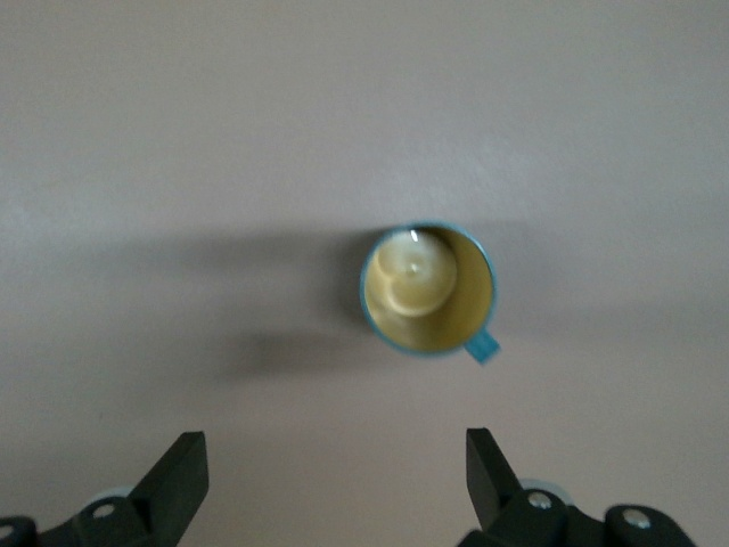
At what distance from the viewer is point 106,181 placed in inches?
13.63

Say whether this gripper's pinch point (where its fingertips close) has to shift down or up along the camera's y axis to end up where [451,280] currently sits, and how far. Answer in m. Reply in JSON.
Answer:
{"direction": "up", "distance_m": 0.055}

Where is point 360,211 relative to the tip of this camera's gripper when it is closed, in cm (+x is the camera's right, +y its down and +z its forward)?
(0.5, -11.0, 18.6)

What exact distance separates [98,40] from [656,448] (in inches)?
22.15

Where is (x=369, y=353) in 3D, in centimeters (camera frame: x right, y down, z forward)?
(0.2, 6.5, 36.6)

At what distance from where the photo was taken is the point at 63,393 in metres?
0.371

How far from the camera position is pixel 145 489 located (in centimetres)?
11.4

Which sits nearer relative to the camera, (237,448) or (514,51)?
(514,51)

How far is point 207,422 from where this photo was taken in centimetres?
37.4

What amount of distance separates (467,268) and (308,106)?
0.174m

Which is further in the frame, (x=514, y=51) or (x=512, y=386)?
(x=512, y=386)

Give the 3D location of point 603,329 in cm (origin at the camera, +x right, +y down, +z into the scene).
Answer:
(19.5, 4.5, 36.3)

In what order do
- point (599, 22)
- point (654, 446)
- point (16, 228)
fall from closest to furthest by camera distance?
point (599, 22) → point (16, 228) → point (654, 446)

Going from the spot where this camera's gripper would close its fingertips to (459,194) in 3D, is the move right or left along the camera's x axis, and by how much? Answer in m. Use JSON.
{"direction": "right", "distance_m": 0.084}

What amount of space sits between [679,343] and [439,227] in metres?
0.230

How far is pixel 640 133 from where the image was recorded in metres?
0.341

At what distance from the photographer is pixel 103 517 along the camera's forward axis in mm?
100

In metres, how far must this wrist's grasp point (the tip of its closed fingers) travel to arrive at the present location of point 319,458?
0.238

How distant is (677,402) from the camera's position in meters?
0.372

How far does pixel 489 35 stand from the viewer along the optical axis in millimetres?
331

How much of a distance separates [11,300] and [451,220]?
36.5cm

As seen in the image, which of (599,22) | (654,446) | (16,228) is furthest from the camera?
(654,446)

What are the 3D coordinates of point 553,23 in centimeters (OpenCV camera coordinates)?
(14.0, -19.0, 33.0)

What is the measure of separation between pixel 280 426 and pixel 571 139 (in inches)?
13.09

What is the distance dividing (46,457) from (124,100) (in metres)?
0.309

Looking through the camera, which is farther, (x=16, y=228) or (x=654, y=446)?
(x=654, y=446)

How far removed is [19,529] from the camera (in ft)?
0.317
